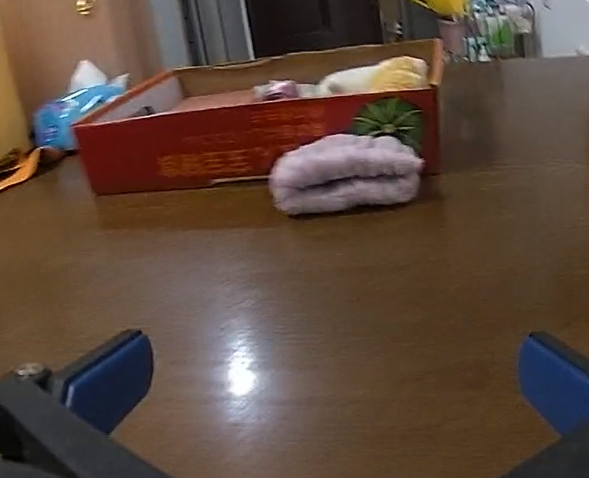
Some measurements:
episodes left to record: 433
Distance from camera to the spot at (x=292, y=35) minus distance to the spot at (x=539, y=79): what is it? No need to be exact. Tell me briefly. About 422 centimetres.
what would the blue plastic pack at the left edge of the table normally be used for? Holding and dispensing tissues
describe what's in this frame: A gripper with blue-padded fingers faces a glossy brown table where a folded pale purple cloth sits in front of a shallow red cardboard box with more soft items in it.
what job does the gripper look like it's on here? Probably putting folded cloths into a box
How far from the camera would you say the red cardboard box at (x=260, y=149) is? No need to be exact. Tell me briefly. Around 46 centimetres.
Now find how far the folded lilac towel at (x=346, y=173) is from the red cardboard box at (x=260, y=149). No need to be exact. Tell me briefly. ~10 centimetres
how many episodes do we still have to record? There are 433 episodes left to record.
